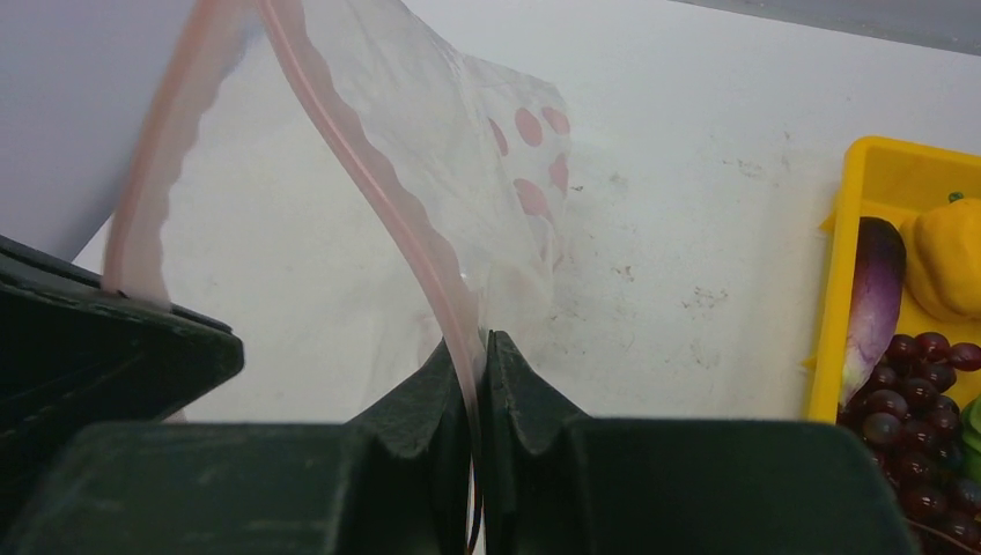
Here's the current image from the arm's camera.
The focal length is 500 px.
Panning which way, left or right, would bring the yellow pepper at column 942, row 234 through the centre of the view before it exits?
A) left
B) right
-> B
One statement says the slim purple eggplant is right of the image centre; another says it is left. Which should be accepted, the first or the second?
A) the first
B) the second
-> A
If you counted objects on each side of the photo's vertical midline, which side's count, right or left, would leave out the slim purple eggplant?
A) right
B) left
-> B
